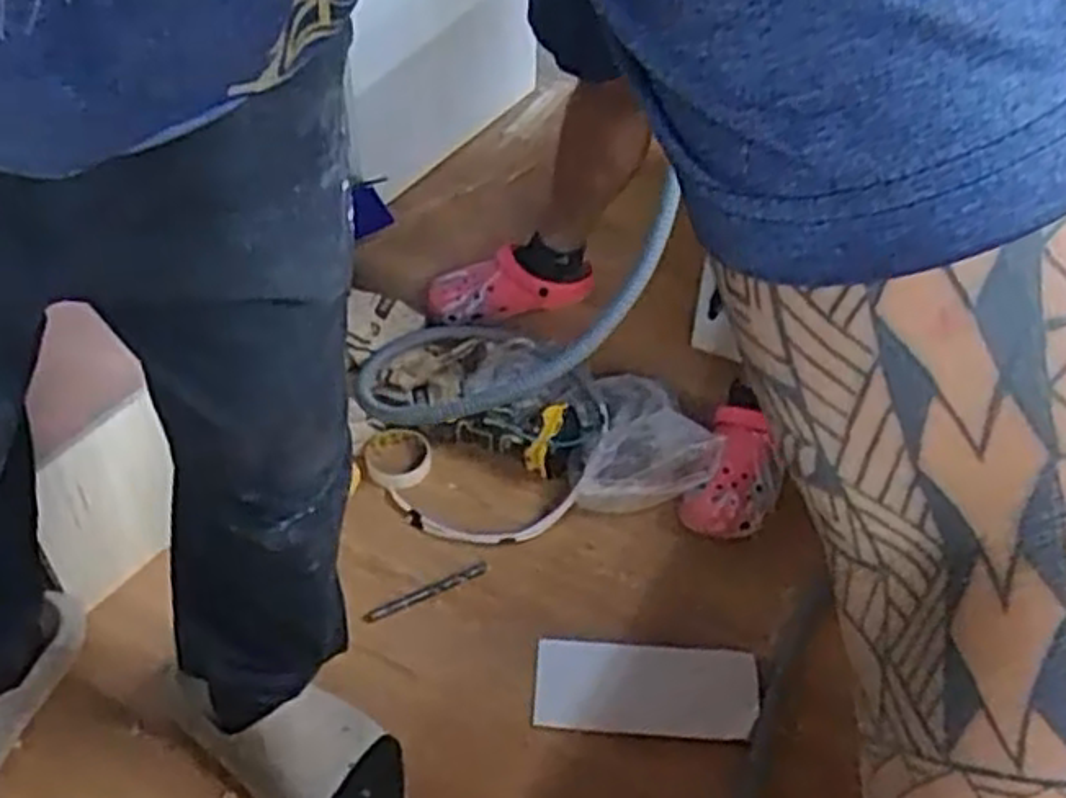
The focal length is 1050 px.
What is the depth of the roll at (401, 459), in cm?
135.3
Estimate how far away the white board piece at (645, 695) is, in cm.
114.5
